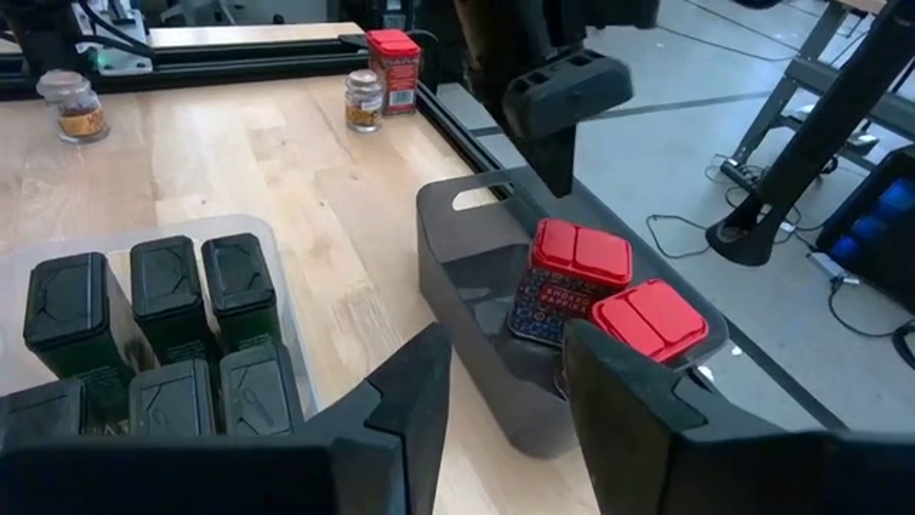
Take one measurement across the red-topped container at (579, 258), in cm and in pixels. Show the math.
True span ≈ 8.9 cm
Edge pixels: (554, 345), (591, 229)
Span in the image = √((591 - 554)² + (345 - 229)²) = 122 px
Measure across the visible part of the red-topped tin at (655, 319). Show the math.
True span ≈ 5.1 cm
Edge pixels: (618, 295), (694, 345)
Span in the image = √((694 - 618)² + (345 - 295)²) = 91 px
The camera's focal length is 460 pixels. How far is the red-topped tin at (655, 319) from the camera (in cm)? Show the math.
Depth = focal length · true span / span in the image = 460 · 5.1 / 91 = 25.8 cm
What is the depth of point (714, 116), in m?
2.952
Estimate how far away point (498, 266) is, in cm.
40.7
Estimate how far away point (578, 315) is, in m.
0.317
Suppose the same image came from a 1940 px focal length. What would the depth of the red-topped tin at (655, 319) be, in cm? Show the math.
Depth = focal length · true span / span in the image = 1940 · 5.1 / 91 = 108.7 cm
